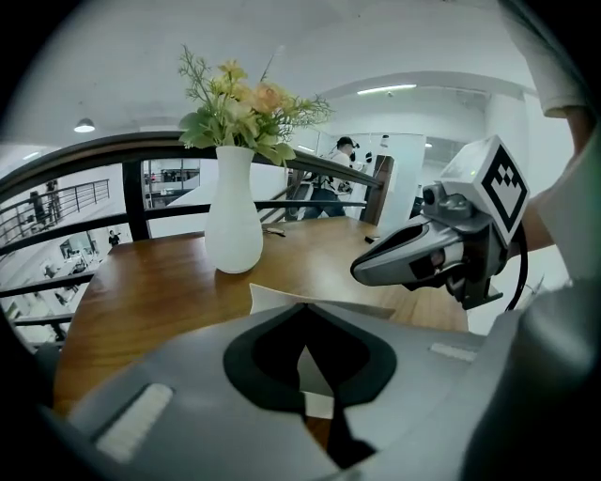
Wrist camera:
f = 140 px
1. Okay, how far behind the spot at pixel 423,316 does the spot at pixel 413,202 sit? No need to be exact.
The spot at pixel 413,202 sits deeper in the scene than the spot at pixel 423,316, by 231 centimeters.
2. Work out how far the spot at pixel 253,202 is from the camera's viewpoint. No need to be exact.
The camera sees the spot at pixel 253,202 at a depth of 22 centimeters.
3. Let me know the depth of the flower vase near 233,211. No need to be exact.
The image puts the flower vase near 233,211 at a depth of 19 centimeters.
